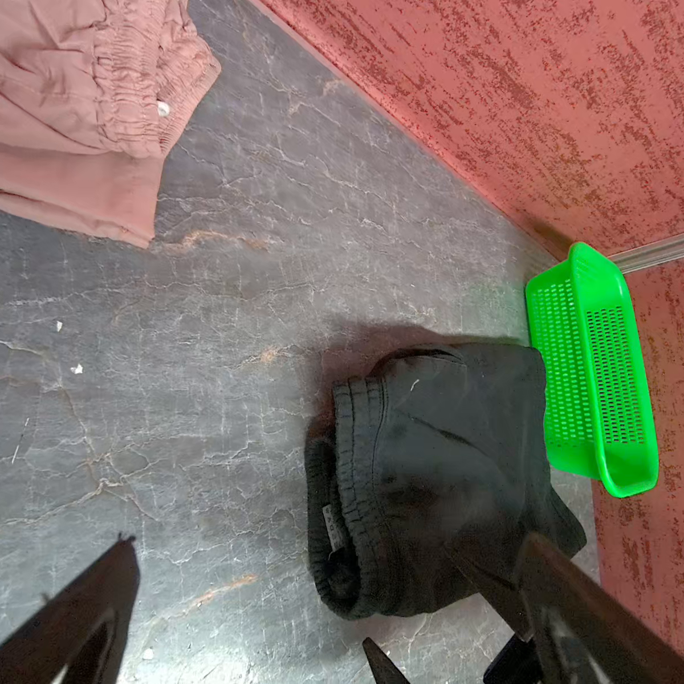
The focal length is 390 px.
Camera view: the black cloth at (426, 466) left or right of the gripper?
right
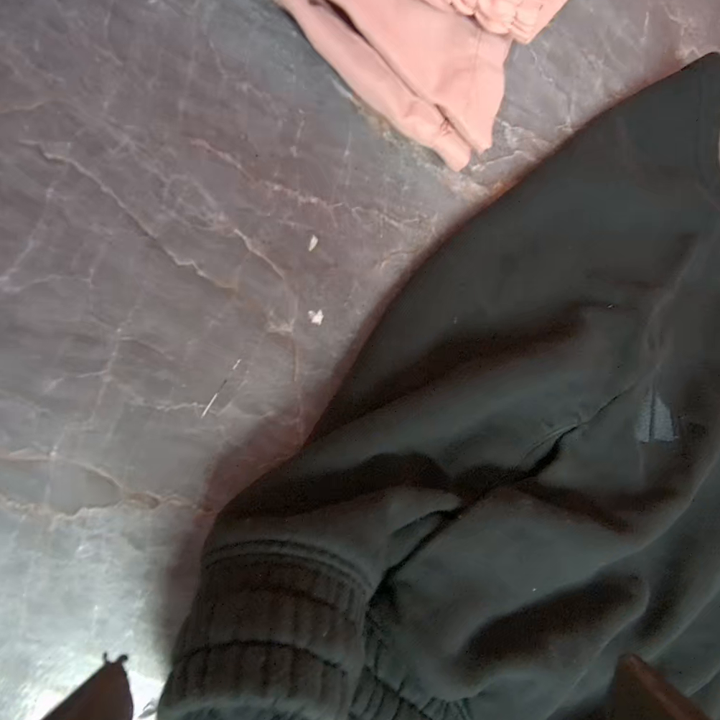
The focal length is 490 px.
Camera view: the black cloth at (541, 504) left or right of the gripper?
right
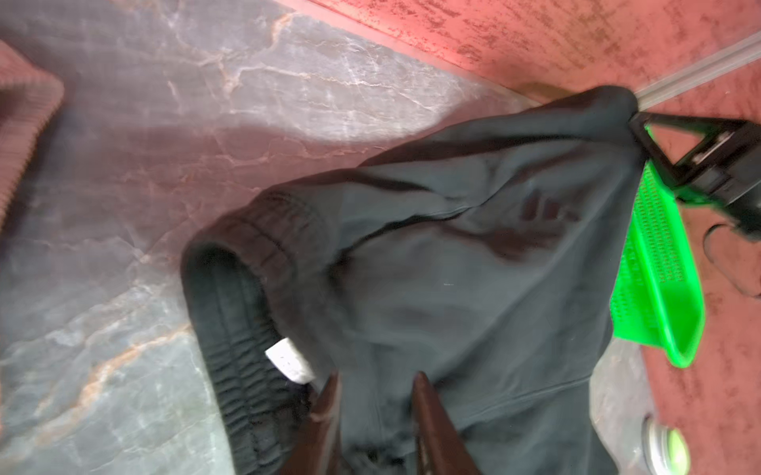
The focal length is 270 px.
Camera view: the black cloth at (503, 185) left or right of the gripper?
right
